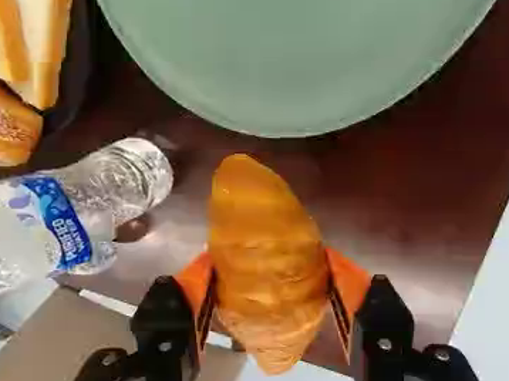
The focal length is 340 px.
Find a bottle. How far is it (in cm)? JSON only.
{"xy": [6, 233], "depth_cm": 18.9}
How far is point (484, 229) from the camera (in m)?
0.23
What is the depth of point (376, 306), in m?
0.14
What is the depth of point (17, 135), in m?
0.29
